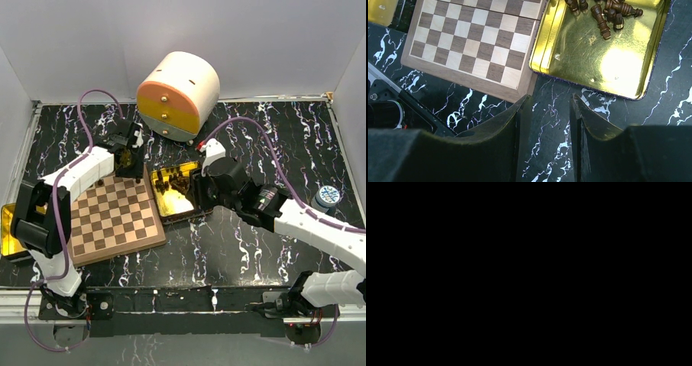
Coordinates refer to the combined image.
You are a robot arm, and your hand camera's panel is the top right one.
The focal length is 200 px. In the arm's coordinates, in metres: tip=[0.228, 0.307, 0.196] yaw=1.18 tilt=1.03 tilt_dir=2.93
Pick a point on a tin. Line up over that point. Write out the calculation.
Tin: at (580, 56)
Spot straight below the gripper: (583, 99)
Gap right in the image: about -0.004 m
Gap up in the image: about 0.072 m
Image right, in the arm's axes = (cos(yaw), sin(yaw)) = (cos(1.18), sin(1.18)) = (0.381, 0.925)
Image up, in the arm's axes = (-sin(yaw), cos(yaw)) = (-0.925, 0.381)
Move = gap right * image right + gap up * image up = -0.004 * (0.381, 0.925) + 0.072 * (-0.925, 0.381) = (-0.068, 0.024) m
Target = tip + move = (0.228, 0.307) + (-0.068, 0.024) = (0.160, 0.331) m
Length of the move = sqrt((-0.068)^2 + 0.024^2) = 0.072 m
Already lined up (within 0.02 m)? 0.072 >= 0.02, so no
